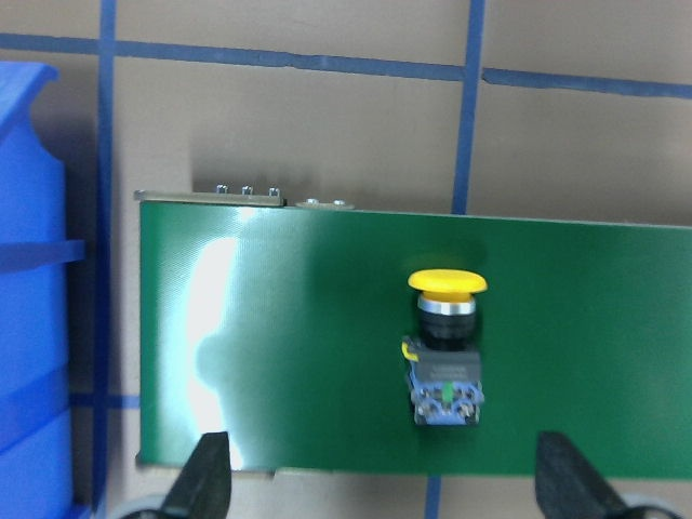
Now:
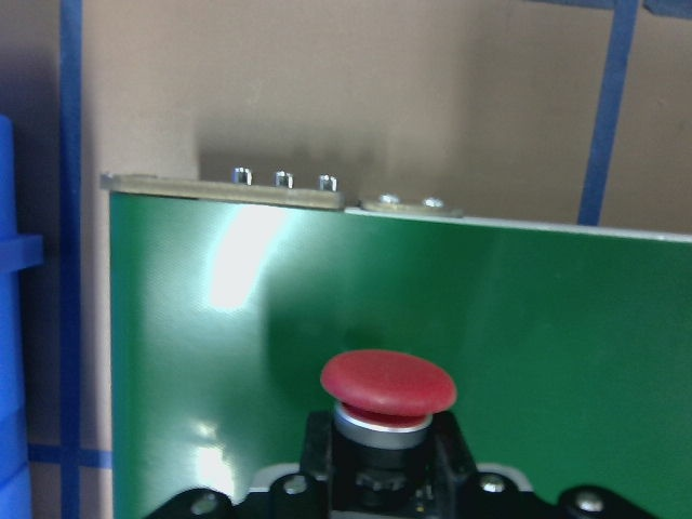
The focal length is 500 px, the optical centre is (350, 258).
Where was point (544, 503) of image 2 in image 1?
on the gripper
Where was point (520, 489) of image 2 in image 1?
on the gripper
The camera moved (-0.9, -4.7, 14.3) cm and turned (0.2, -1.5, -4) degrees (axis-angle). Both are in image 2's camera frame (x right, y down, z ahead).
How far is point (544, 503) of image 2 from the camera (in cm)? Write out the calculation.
Match in image 1: it moves with the camera, so can't triangulate
Estimated depth ≈ 12.2 cm
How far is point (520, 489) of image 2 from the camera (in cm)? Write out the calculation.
Match in image 1: it moves with the camera, so can't triangulate
Estimated depth ≈ 12.3 cm
